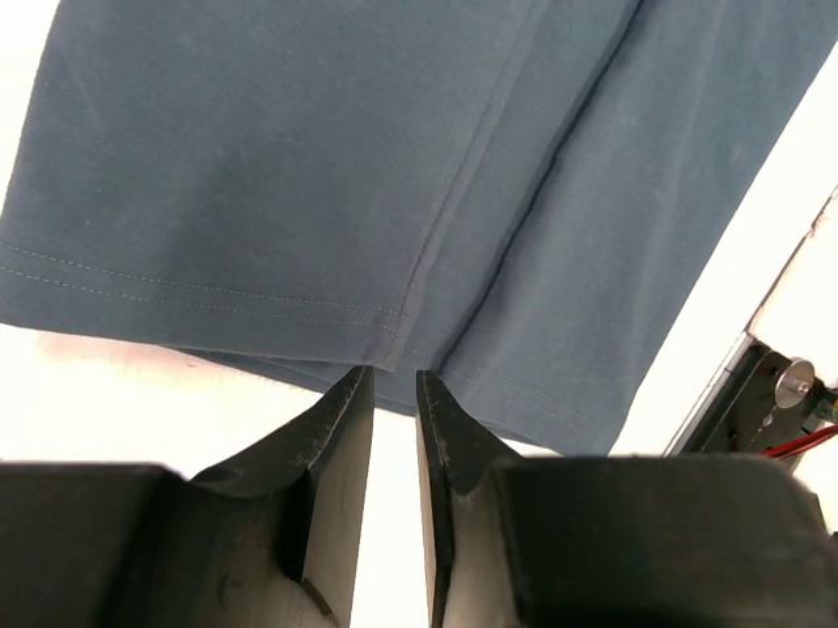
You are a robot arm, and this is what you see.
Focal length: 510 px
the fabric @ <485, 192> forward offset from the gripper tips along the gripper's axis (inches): 2.9
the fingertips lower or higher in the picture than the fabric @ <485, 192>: lower
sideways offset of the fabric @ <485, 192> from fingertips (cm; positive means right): 3.1
